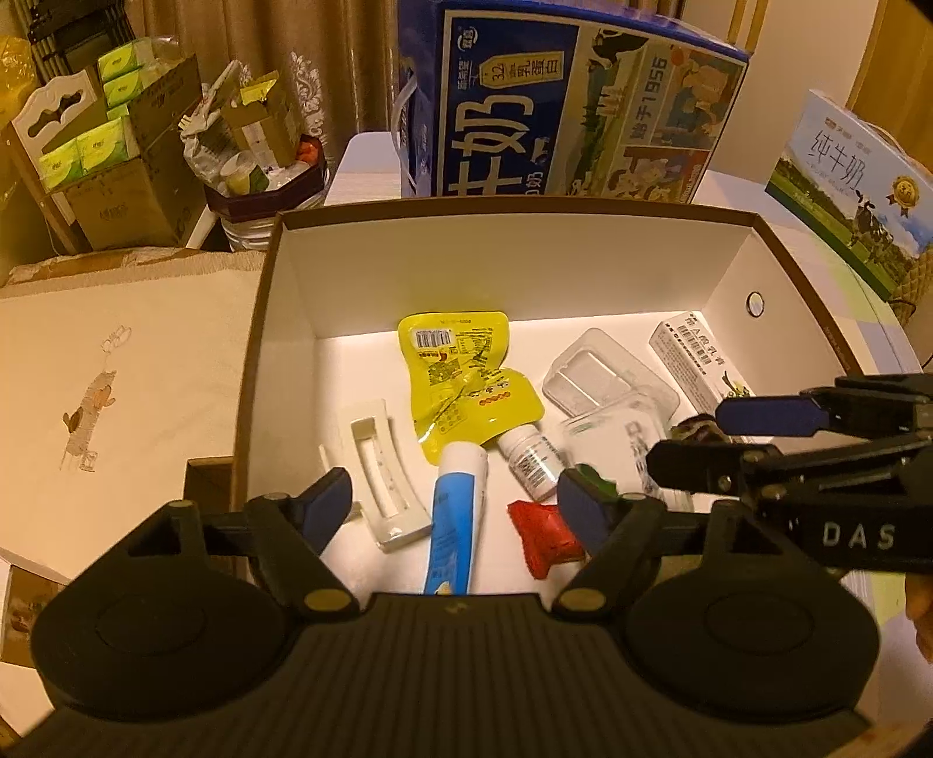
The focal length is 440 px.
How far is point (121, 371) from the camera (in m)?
0.619
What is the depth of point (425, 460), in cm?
27.2
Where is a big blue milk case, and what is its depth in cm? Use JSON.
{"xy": [572, 105], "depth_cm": 25.8}
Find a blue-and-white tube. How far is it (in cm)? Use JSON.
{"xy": [455, 525], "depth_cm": 21.9}
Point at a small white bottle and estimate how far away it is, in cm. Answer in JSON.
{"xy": [528, 455], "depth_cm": 25.0}
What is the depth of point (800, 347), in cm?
23.9
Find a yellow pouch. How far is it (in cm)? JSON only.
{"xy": [460, 373], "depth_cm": 28.9}
